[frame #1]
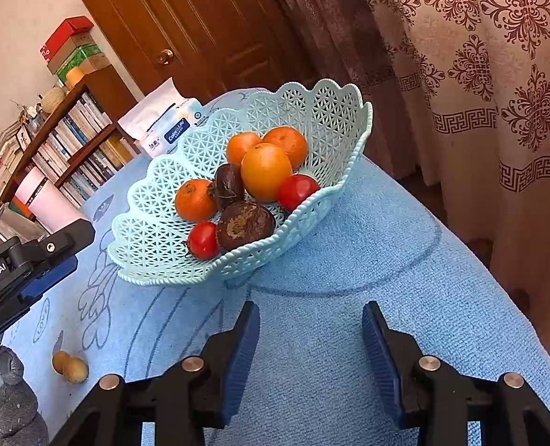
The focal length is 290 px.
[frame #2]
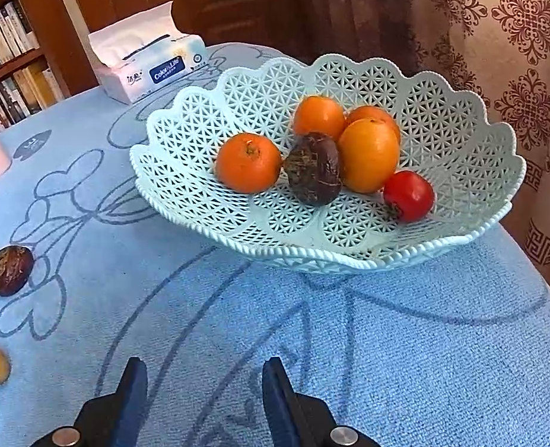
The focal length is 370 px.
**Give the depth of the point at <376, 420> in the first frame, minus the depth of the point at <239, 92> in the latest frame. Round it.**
-7 inches

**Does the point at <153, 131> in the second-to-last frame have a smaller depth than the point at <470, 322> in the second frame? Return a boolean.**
false

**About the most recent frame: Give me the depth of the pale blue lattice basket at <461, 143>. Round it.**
8 inches

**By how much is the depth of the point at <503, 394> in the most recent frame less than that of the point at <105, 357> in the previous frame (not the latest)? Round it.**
3 inches

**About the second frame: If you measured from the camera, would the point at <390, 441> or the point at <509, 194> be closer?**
the point at <390, 441>

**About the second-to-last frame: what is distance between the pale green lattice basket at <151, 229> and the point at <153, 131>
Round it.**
11 inches

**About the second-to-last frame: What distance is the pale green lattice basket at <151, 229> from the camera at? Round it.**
9 inches

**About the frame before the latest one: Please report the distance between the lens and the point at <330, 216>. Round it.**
7 inches

